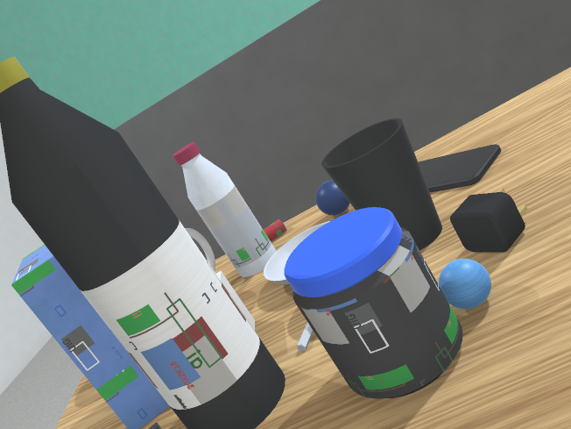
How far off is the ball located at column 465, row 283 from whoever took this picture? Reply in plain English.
It's about 414 millimetres away.
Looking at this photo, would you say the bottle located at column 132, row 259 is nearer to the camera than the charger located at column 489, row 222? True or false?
true
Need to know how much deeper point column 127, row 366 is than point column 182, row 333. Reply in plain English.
Around 107 millimetres, I think.
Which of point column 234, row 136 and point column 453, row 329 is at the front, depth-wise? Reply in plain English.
Point column 453, row 329 is in front.
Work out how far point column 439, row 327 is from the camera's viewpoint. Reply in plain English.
The camera is 381 millimetres from point column 439, row 327.
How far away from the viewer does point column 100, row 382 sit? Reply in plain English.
Estimated at 518 millimetres.
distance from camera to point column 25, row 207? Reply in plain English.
Its depth is about 389 millimetres.
